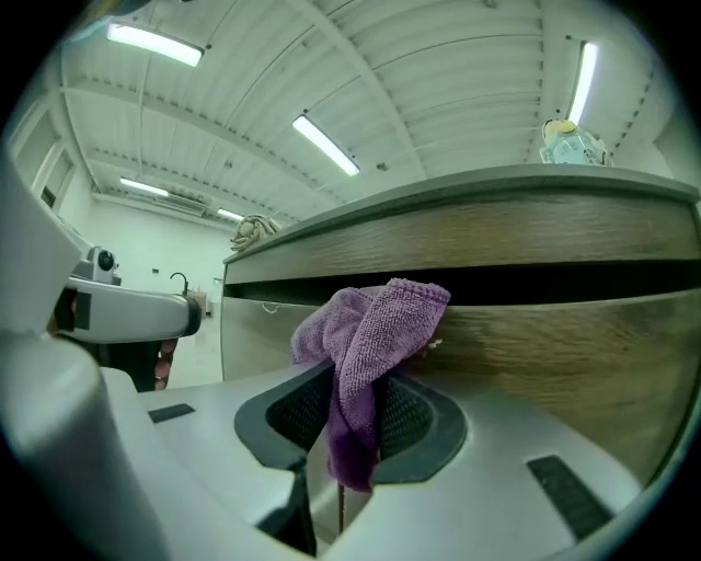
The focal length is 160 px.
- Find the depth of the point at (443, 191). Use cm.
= 10.1
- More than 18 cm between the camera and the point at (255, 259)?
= Yes
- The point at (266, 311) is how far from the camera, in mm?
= 224
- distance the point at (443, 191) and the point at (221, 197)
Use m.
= 4.395
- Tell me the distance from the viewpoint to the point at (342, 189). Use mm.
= 3186
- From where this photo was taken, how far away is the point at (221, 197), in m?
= 2.876
